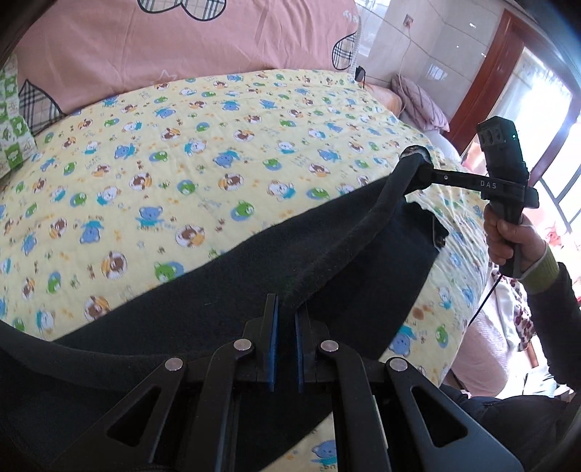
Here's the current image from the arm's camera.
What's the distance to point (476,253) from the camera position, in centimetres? 31 cm
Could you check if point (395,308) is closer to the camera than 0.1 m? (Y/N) N
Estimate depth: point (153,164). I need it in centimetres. 26 cm
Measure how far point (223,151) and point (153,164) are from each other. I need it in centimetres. 11 cm
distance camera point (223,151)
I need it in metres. 0.31 m
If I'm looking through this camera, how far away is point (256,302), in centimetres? 19 cm
